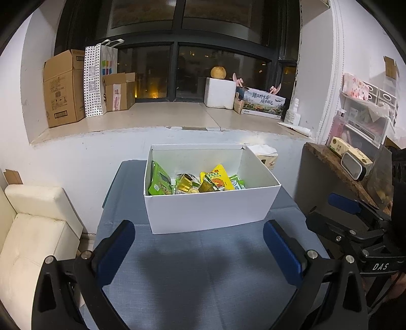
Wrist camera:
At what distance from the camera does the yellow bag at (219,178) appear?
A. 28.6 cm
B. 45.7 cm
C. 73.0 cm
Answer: B
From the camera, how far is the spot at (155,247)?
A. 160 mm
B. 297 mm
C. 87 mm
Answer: B
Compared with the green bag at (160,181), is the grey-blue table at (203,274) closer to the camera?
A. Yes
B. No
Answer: A
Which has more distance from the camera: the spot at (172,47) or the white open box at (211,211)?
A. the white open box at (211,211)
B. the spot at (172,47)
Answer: B
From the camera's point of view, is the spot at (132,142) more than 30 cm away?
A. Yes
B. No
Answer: A
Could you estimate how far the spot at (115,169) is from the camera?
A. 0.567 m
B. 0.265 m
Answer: A
